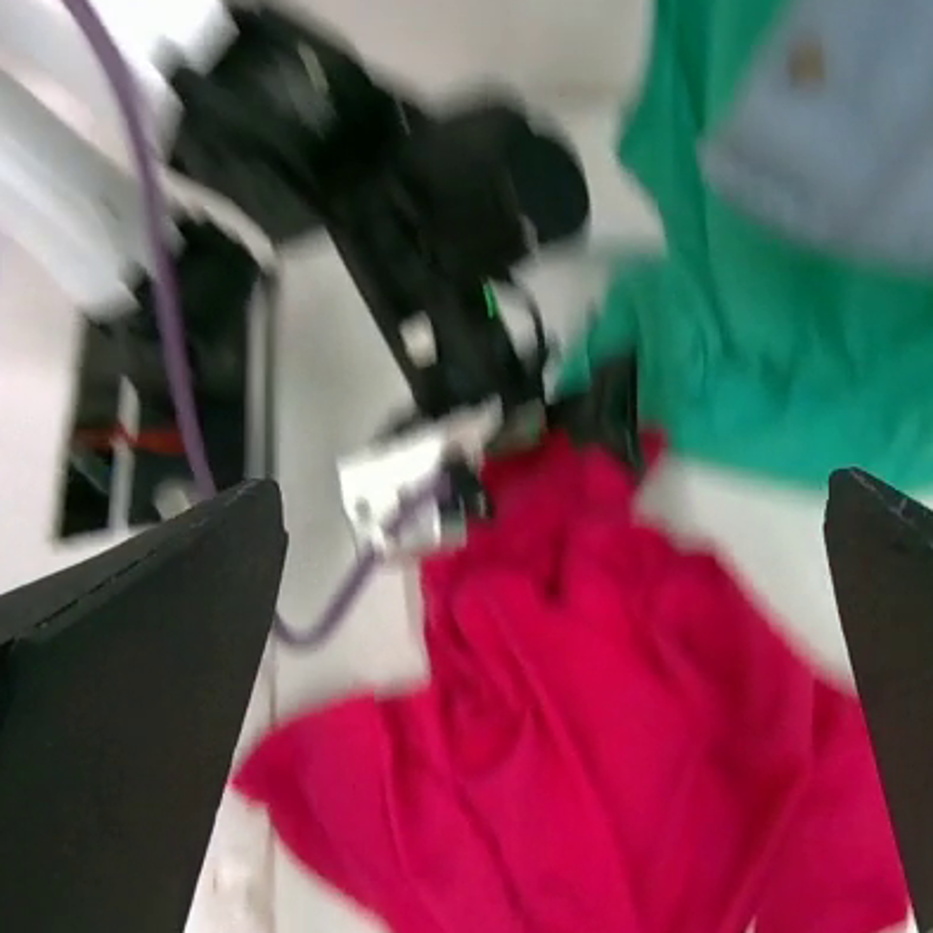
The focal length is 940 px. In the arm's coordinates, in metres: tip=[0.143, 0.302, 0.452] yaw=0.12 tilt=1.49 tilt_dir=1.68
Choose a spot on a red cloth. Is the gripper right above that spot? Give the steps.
Red cloth: at (616, 758)
Where the gripper would land: (439, 863)
Error right in the image ≈ 0.093 m
Error up in the image ≈ 0.054 m
Image right, in the arm's axes = (cos(yaw), sin(yaw)) = (cos(0.12), sin(0.12)) = (0.993, 0.120)
Image up, in the arm's axes = (-sin(yaw), cos(yaw)) = (-0.120, 0.993)
Move = error right × image right + error up × image up = 0.093 × (0.993, 0.120) + 0.054 × (-0.120, 0.993) = (0.086, 0.065) m
Target = tip + move = (0.143, 0.302) + (0.086, 0.065) = (0.229, 0.367) m
Length of the move = √(0.086² + 0.065²) = 0.108 m
Lined up (within 0.02 m)? 0.108 ≥ 0.02, so no
